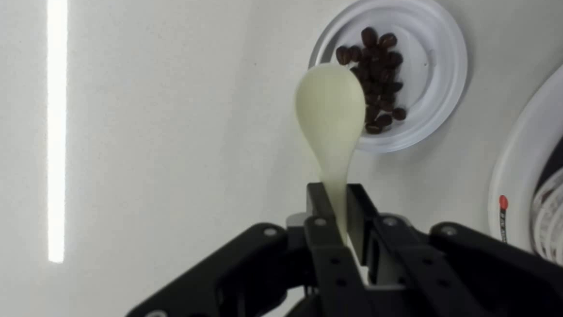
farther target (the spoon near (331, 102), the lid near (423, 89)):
lid
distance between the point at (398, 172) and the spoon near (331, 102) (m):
0.103
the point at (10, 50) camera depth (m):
0.222
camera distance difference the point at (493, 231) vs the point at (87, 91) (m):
0.040
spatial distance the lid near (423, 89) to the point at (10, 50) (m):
0.264
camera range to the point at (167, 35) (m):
0.219
